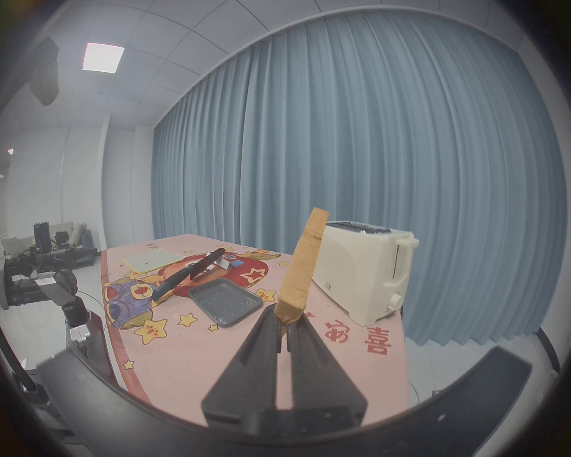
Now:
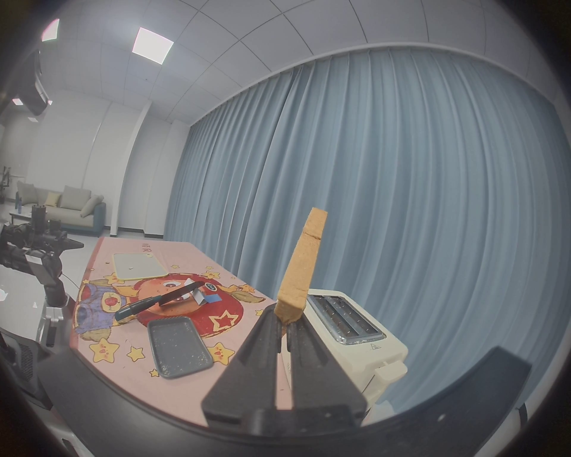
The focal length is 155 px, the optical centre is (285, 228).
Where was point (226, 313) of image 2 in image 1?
[253, 270]
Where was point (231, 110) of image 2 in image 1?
[194, 102]
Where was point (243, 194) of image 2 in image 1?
[228, 177]
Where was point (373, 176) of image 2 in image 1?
[348, 134]
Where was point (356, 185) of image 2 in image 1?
[334, 145]
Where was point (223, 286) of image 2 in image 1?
[240, 254]
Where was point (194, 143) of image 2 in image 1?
[163, 144]
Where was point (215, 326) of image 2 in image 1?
[249, 279]
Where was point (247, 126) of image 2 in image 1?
[216, 113]
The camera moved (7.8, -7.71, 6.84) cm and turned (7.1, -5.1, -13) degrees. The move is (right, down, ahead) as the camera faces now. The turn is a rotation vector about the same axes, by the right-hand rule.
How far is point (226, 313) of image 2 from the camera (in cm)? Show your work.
Match in image 1: (253, 270)
Lens distortion: too large to triangulate
Estimated depth ≈ 39.5 cm
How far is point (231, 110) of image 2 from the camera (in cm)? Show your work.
Match in image 1: (194, 102)
Lens distortion: too large to triangulate
Estimated depth ≈ 195.0 cm
